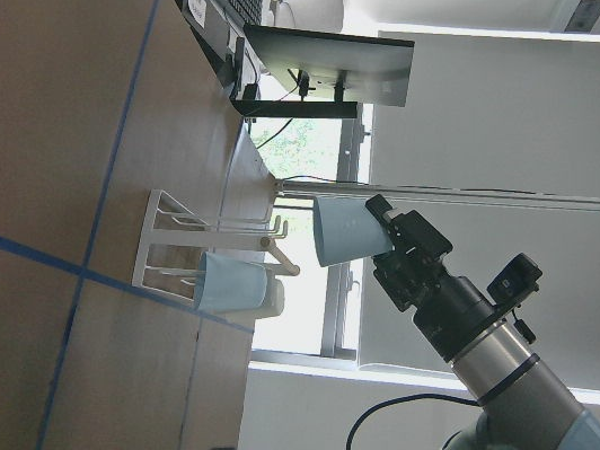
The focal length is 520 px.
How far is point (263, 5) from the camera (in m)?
1.579
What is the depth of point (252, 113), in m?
1.216
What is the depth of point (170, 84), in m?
0.750
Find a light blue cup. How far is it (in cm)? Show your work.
Position in the image: (349, 235)
Endpoints: (342, 197), (356, 259)
Size in pixels = √((356 - 342)² + (259 - 197)²) = 64 px
Physical size ≈ 6.8 cm
Distance = focal length × physical size / size in pixels = 520 × 6.8 / 64 = 55.2 cm
